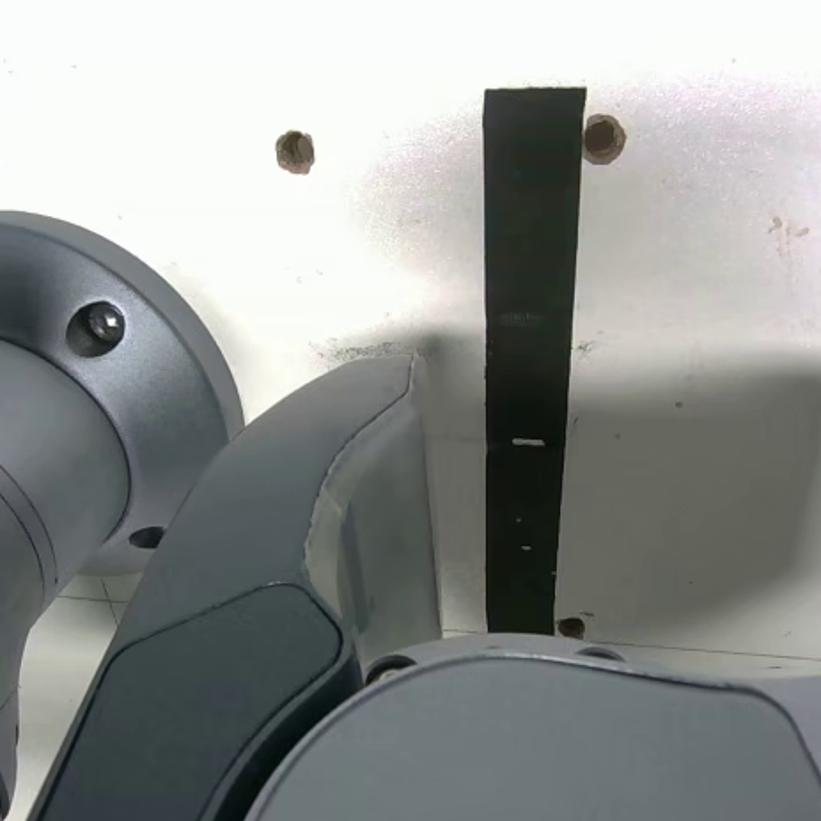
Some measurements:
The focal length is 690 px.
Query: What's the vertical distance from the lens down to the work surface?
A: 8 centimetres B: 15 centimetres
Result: B
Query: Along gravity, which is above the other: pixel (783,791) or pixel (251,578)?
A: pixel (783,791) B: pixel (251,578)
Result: A
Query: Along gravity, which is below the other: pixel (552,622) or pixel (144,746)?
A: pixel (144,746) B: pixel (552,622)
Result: B
